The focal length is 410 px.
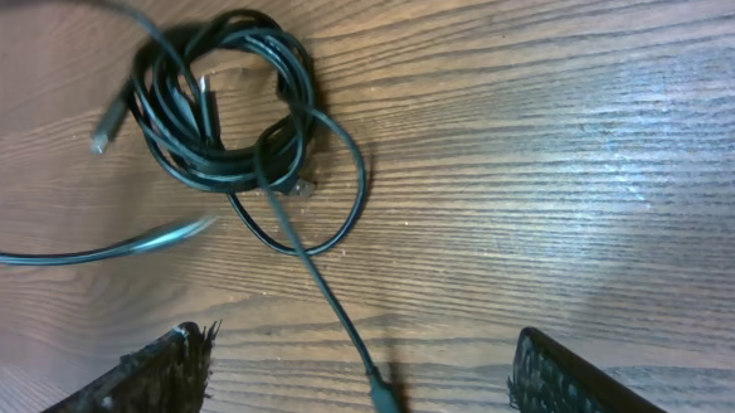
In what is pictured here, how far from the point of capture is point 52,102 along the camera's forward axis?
0.464 meters

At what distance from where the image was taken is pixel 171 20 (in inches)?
13.23

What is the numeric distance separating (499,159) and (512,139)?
1.1cm

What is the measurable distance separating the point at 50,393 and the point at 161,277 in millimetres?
239

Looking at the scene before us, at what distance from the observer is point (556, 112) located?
17.3 cm

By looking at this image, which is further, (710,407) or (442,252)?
(442,252)

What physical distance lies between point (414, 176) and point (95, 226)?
343mm

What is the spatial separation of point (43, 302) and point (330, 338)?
0.402m

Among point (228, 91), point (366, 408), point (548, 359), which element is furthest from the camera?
point (228, 91)

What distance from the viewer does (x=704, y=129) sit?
145 millimetres

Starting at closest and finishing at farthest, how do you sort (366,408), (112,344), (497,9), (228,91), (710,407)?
(710,407) < (497,9) < (366,408) < (228,91) < (112,344)

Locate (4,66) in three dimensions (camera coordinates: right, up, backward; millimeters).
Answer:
(-506, 196, -561)

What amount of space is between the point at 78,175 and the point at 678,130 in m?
0.491

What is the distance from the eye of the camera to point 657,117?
0.153 meters

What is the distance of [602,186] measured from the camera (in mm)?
162

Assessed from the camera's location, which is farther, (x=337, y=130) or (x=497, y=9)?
(x=337, y=130)

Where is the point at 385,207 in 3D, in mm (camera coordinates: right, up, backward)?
(10, 0, -216)

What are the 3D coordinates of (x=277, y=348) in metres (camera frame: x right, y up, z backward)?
(-0.056, -0.087, -0.254)

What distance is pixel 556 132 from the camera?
6.78 inches

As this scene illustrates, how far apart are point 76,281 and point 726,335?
49.6 centimetres

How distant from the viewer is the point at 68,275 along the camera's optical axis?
0.418 m

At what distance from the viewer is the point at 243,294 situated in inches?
10.76
